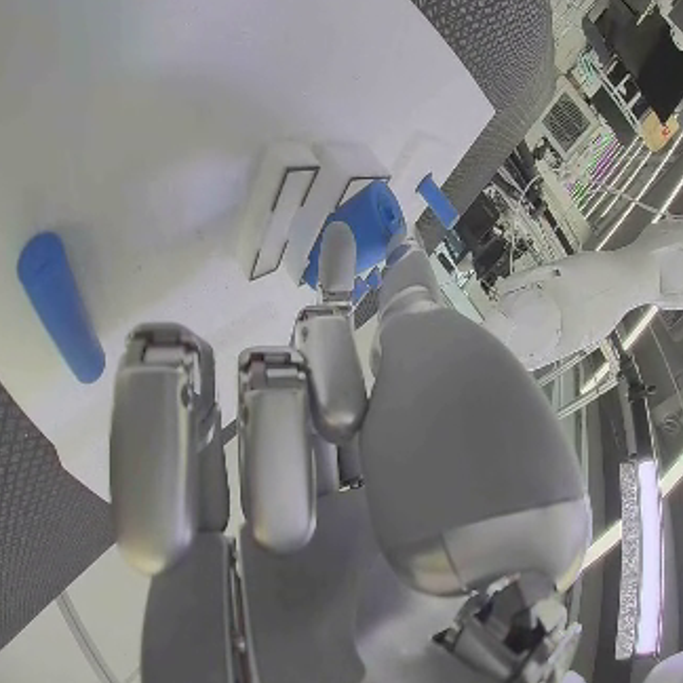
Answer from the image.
Q: Please tell me the depth of the point at (591, 133) as seen from the camera.
A: roughly 1.345 meters
Q: Depth to the point at (207, 222), please.
A: roughly 0.104 meters
Q: Camera-to-point at (469, 62) range?
A: roughly 0.142 meters
Q: What is the depth value of the point at (437, 55)?
A: roughly 0.118 meters
